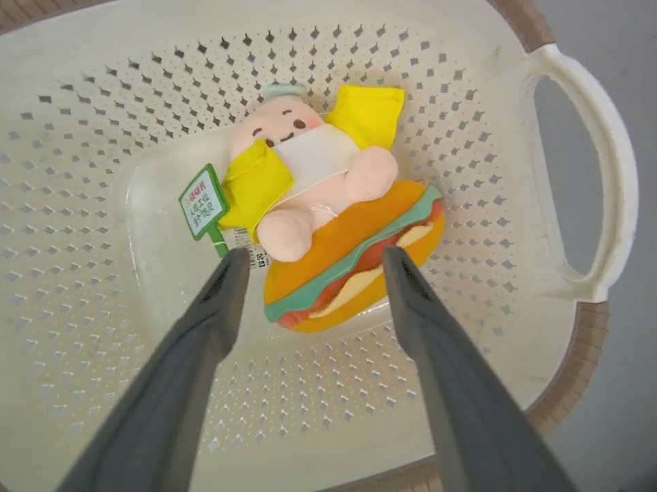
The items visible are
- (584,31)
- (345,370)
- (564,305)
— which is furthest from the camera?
(584,31)

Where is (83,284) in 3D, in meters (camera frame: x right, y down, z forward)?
(-0.172, 0.027, 0.228)

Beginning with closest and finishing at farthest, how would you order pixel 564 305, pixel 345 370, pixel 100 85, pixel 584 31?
pixel 564 305 → pixel 100 85 → pixel 345 370 → pixel 584 31

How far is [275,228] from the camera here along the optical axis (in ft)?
0.664

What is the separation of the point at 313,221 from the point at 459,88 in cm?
11.6

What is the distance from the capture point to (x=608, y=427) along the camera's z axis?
31.8cm

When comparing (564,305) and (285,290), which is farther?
(285,290)

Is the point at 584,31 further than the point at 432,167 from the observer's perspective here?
Yes

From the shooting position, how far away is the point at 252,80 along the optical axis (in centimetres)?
21.5

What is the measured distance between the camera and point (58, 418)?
0.557ft

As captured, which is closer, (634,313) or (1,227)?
(1,227)

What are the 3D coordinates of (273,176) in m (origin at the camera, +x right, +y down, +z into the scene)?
(-0.035, -0.044, 0.208)

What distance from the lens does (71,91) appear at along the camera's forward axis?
0.179m

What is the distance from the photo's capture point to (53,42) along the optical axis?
0.146 m

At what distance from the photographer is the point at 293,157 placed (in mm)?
214

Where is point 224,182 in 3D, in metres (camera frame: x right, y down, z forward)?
(-0.072, -0.044, 0.228)

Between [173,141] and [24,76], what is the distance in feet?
0.364

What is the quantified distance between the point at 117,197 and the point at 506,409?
0.966 ft

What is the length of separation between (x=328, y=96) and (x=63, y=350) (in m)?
0.241

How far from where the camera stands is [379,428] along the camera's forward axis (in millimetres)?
174

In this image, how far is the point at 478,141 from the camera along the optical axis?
0.195 metres
